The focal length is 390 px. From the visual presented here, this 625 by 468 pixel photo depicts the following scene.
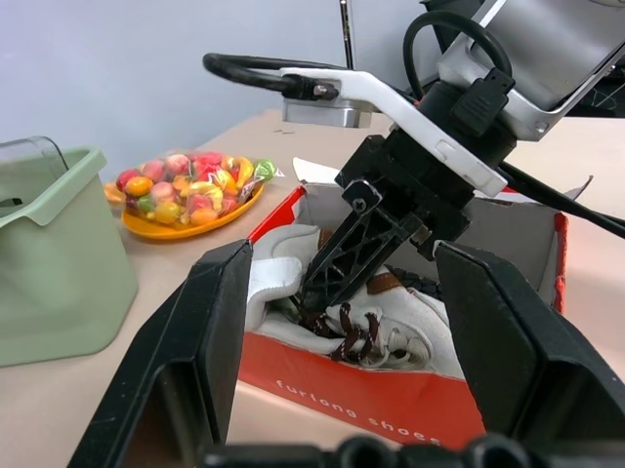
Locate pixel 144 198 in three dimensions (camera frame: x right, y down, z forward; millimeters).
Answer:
(-209, -45, 482)

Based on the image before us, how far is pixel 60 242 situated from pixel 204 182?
207 millimetres

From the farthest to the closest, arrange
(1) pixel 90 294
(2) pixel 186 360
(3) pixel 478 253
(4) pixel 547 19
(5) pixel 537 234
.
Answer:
(1) pixel 90 294 > (5) pixel 537 234 > (4) pixel 547 19 > (3) pixel 478 253 > (2) pixel 186 360

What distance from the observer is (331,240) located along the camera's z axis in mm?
187

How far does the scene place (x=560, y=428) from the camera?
0.063m

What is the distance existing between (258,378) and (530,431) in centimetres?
20.6

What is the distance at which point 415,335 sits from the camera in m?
0.179

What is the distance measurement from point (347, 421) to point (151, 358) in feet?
0.650

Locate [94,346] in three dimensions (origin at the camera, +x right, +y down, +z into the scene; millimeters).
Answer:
(-179, 93, 315)

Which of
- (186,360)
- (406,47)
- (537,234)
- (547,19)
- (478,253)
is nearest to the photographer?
(186,360)

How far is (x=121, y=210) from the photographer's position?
0.509m

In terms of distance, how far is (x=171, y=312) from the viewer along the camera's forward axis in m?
0.068

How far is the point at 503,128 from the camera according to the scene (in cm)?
15.7

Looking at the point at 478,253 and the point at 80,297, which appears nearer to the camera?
the point at 478,253

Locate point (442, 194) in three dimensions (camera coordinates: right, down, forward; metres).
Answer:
(0.055, -0.017, 0.162)

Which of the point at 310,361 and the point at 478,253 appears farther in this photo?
the point at 310,361

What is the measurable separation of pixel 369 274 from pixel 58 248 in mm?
231

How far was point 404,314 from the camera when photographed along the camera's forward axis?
0.605 ft

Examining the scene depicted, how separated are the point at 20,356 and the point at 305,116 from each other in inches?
12.20

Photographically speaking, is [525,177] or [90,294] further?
[90,294]

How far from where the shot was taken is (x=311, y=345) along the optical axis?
0.189 m

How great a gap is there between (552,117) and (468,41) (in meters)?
0.045

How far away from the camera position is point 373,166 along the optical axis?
0.165 meters
